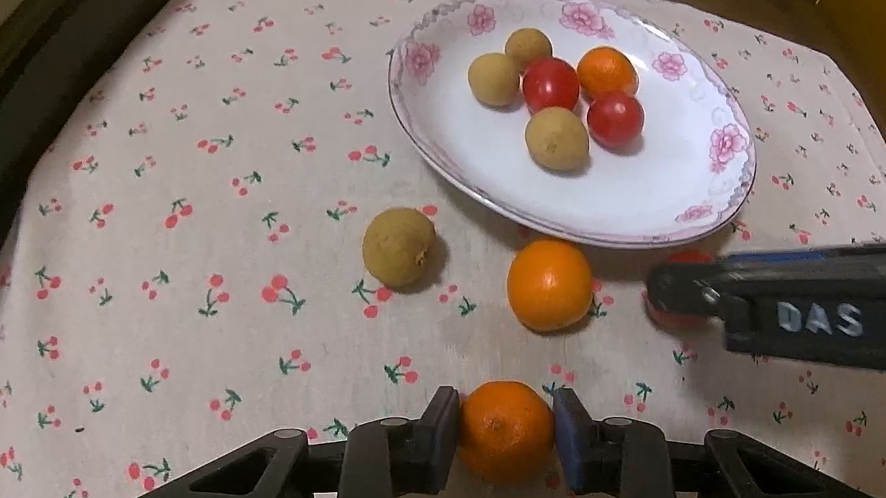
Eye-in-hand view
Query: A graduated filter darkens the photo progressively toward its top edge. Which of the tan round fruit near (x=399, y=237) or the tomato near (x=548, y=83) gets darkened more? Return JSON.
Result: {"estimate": "the tomato"}
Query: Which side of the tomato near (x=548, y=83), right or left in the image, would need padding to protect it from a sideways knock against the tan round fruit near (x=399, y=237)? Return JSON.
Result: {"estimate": "left"}
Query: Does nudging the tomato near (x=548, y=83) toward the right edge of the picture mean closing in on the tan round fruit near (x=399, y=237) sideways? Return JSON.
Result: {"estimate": "no"}
